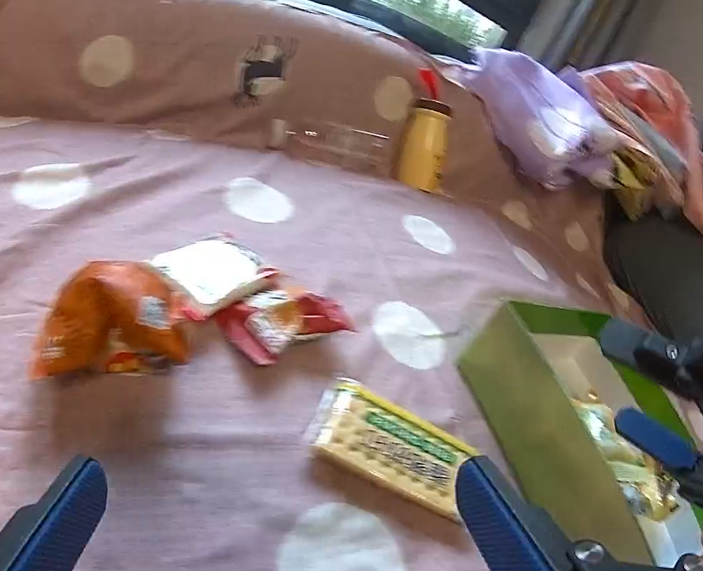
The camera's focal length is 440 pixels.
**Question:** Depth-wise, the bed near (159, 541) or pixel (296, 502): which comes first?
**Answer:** the bed near (159, 541)

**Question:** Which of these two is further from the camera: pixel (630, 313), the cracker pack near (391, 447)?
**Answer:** pixel (630, 313)

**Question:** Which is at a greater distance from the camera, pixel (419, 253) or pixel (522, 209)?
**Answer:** pixel (522, 209)

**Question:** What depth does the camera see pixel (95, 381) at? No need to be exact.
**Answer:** approximately 200 millimetres

